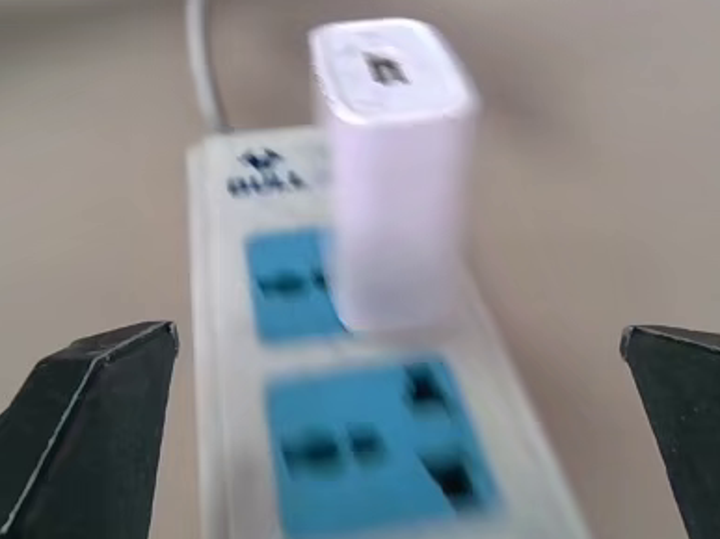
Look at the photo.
Of the spot at pixel (x=244, y=502) and the spot at pixel (x=413, y=344), which has the smaller depth? Answer in JSON. Answer: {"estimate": "spot at pixel (x=244, y=502)"}
Which is at less depth: the spot at pixel (x=384, y=34) or the spot at pixel (x=270, y=203)? Answer in JSON. Answer: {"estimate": "spot at pixel (x=384, y=34)"}
For this image, determine the depth of the spot at pixel (x=237, y=424). Measure in metres. Roughly is fine. Answer in JSON. Answer: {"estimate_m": 0.13}
I need the depth offset of the spot at pixel (x=306, y=480) relative to the spot at pixel (x=696, y=430), please. Measure in metres. Roughly is fine. Answer in JSON. Answer: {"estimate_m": 0.04}
